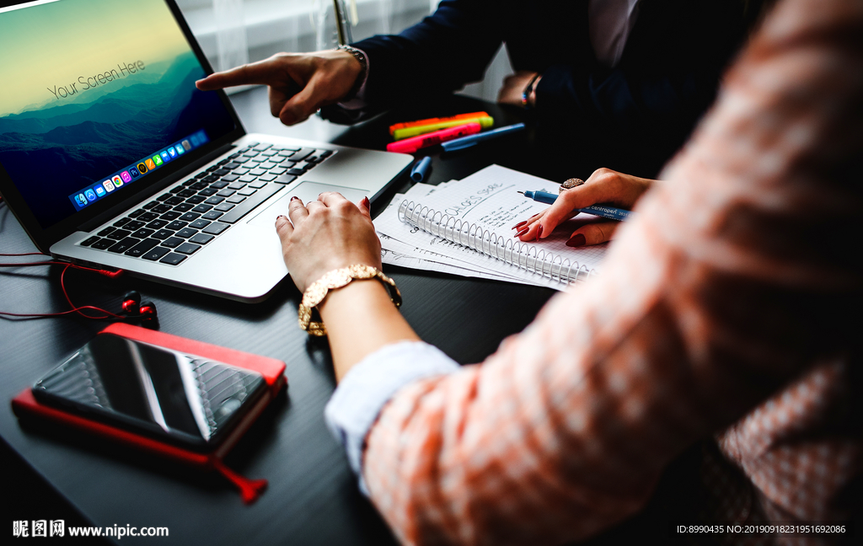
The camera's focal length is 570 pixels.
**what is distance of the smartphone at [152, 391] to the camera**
32.6cm

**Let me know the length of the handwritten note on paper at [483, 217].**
20.5cm

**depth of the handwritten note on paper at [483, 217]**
51.8cm

